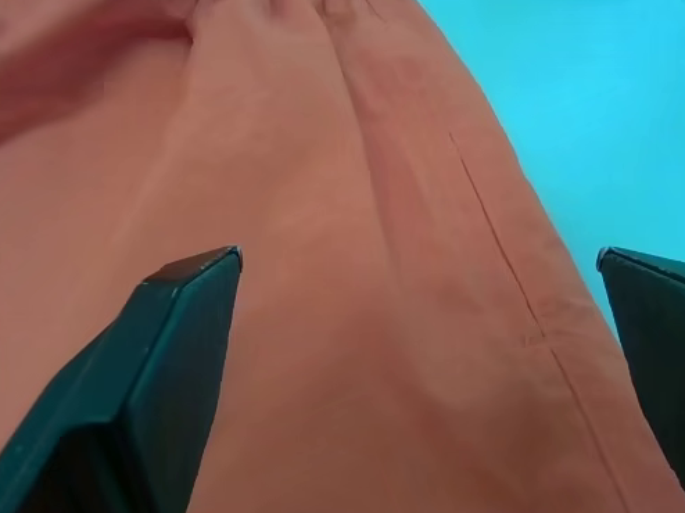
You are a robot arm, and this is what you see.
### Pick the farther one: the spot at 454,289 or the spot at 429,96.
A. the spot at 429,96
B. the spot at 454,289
A

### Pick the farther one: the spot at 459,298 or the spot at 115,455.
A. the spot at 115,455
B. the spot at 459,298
B

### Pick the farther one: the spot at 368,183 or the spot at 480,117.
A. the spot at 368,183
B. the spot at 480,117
B

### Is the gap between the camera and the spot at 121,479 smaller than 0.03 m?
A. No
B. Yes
A

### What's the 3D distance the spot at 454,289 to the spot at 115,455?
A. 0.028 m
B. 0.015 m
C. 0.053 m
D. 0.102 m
D

